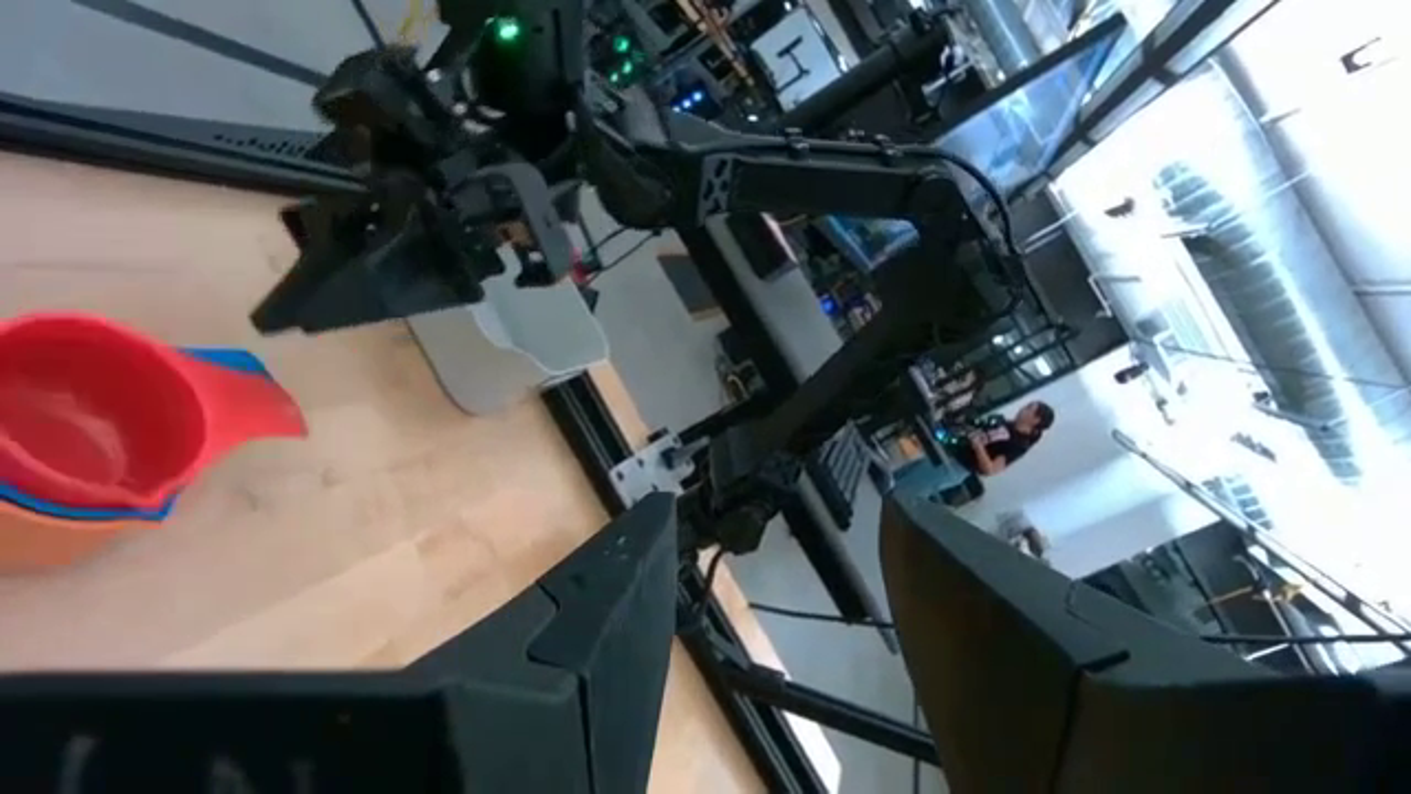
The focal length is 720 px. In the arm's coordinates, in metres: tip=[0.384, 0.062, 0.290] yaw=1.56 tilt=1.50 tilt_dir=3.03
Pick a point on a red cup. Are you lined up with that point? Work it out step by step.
Red cup: pixel (124, 415)
Where the gripper would land, going straight down: below the image
Gap right in the image ≈ -0.081 m
Gap up in the image ≈ 0.159 m
Image right, in the arm's axes = (cos(yaw), sin(yaw)) = (cos(1.56), sin(1.56)) = (0.011, 1.000)
Image up, in the arm's axes = (-sin(yaw), cos(yaw)) = (-1.000, 0.011)
Move = gap right × image right + gap up × image up = -0.081 × (0.011, 1.000) + 0.159 × (-1.000, 0.011) = (-0.160, -0.079) m
New position = tip + move = (0.384, 0.062) + (-0.160, -0.079) = (0.224, -0.017) m
Length of the move = √((-0.160)² + (-0.079)²) = 0.178 m
Lined up (within 0.02 m)? 0.178 ≥ 0.02, so no
